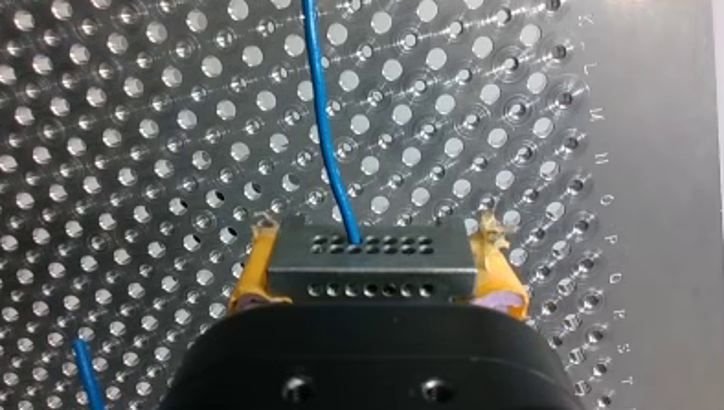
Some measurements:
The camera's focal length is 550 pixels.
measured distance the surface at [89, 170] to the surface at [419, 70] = 0.17 m
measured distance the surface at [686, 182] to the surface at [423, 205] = 0.12 m
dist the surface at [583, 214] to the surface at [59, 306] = 0.28 m
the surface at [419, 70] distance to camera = 0.25 m
